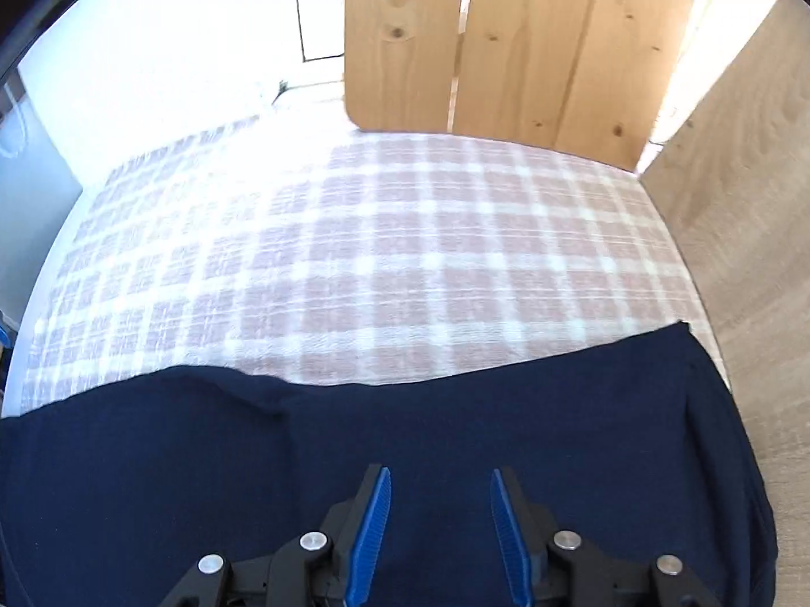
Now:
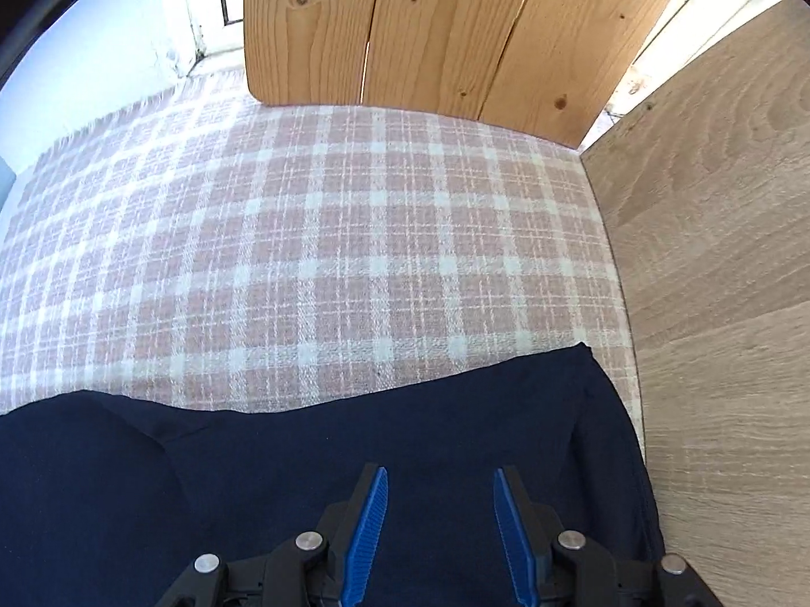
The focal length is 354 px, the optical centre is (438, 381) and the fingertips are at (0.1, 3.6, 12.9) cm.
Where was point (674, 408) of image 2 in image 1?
[759, 379]
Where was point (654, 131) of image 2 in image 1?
[698, 144]
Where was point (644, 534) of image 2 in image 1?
[755, 500]
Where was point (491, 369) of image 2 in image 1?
[610, 346]
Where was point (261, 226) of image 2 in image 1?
[378, 225]
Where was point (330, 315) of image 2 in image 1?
[459, 301]
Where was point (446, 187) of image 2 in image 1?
[538, 201]
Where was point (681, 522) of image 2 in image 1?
[784, 484]
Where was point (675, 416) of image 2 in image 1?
[762, 387]
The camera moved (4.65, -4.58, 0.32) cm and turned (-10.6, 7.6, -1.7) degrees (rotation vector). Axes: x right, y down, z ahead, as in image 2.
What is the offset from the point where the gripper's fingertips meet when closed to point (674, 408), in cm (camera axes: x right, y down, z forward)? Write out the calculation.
Match in image 1: (759, 379)
Lens distortion: significant, but it mostly cancels in the depth
With the camera's turn undone = (759, 379) rotated by (10.6, -7.6, 1.7) degrees = (687, 324)
Parallax in y = 324 - 408 = -84 px
Pixels from centre = 324 - 381 = -57 px
Depth = (focal length * move down - pixels from centre * move ahead) / parallax = (354 * (-4.58) - (-57) * 0.32) / (-84) = (-1621.32 - (-18.24)) / (-84) = -1603.08 / (-84) = 19.1 cm
Right of the camera ≈ 15.2 cm
Down from the camera ≈ 1.7 cm
Offset = (right, down, depth) - fingertips = (15.2, 1.7, 19.1) - (0.1, 3.6, 12.9) = (15.1, -1.9, 6.2) cm
Would closing now pinch that exact spot? no
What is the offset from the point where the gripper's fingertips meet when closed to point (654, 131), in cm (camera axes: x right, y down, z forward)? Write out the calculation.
Match in image 1: (698, 144)
Lens distortion: too large to triangulate
Depth ≈ 16.5 cm
Right of the camera ≈ 15.1 cm
Down from the camera ≈ -17.5 cm
Offset = (right, down, depth) - fingertips = (15.1, -17.5, 16.5) - (0.1, 3.6, 12.9) = (15.0, -21.1, 3.6) cm
Would closing now pinch that exact spot? no
